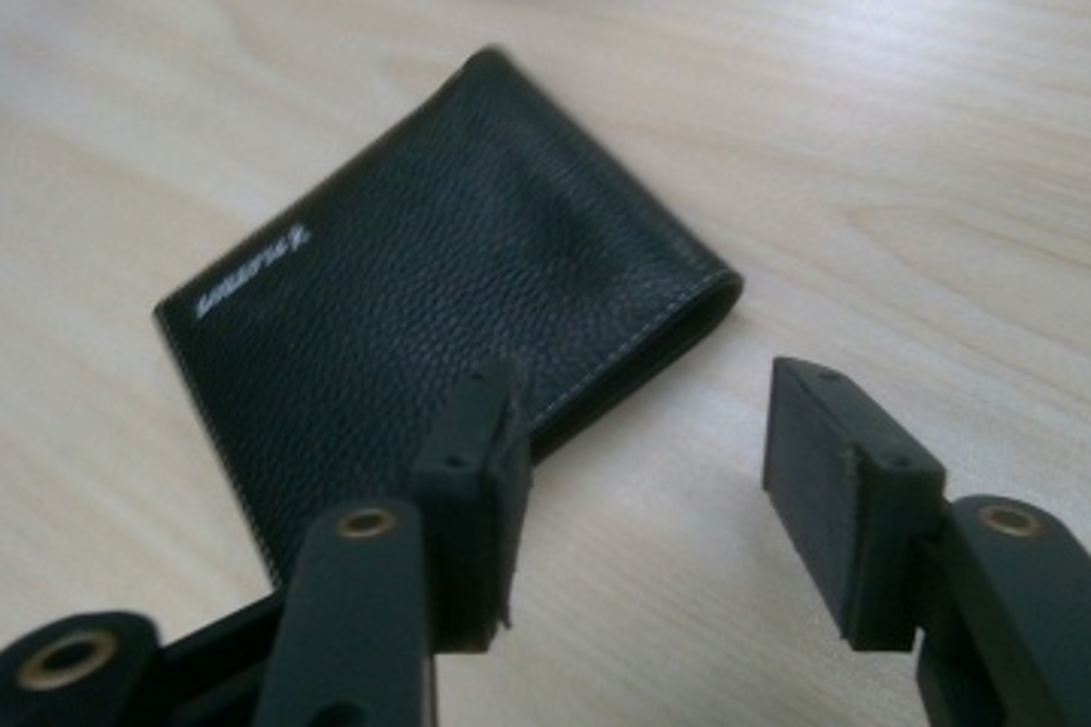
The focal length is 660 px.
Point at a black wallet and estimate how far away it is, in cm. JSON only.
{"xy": [480, 249], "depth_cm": 16.1}
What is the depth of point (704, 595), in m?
0.134
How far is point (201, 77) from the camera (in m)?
0.214
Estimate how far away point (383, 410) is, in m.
0.150
